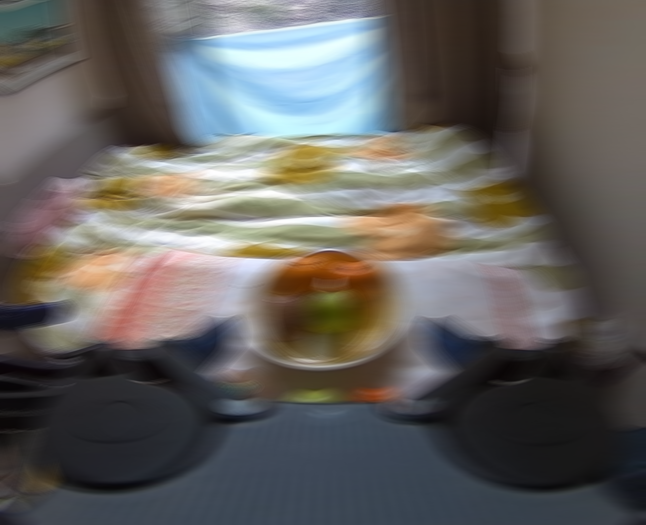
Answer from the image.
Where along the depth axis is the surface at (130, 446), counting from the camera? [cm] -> 3.5cm
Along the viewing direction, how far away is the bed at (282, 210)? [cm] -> 92.7cm
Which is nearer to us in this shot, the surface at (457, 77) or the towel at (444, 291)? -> The towel at (444, 291)
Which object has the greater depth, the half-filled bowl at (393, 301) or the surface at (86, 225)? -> The surface at (86, 225)
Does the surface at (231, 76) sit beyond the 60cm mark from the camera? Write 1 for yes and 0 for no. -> 1
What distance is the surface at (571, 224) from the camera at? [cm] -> 78.6cm
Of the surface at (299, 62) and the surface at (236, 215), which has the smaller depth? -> The surface at (236, 215)
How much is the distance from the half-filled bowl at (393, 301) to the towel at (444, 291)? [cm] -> 9.0cm
